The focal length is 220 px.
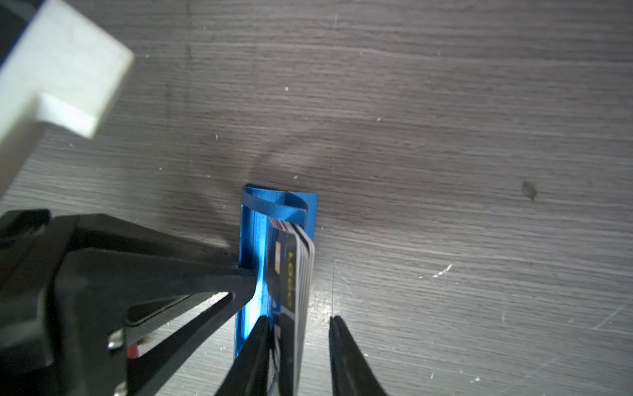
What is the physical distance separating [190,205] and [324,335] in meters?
0.120

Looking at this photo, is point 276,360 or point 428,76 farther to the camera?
point 428,76

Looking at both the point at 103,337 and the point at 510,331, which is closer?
the point at 103,337

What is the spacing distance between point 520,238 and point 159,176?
21.9cm

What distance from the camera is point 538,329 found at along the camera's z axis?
0.128 metres

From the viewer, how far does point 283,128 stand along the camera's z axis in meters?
0.130

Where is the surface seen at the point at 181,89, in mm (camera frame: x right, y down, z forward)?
(-78, -62, 135)

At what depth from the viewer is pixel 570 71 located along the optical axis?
10.7 cm

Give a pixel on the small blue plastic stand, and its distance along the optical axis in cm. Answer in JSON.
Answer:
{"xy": [251, 240], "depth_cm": 12.7}

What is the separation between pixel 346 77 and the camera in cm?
12.1

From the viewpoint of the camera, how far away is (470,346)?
0.135 metres

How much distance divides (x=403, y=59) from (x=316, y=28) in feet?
0.159

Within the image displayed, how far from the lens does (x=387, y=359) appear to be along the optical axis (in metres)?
0.144

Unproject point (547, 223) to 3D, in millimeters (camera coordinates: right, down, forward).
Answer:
(128, 12, 119)

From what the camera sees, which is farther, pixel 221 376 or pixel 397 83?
pixel 221 376

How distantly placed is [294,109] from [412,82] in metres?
0.065

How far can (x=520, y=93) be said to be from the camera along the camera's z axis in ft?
0.364

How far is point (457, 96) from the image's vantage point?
0.378 feet
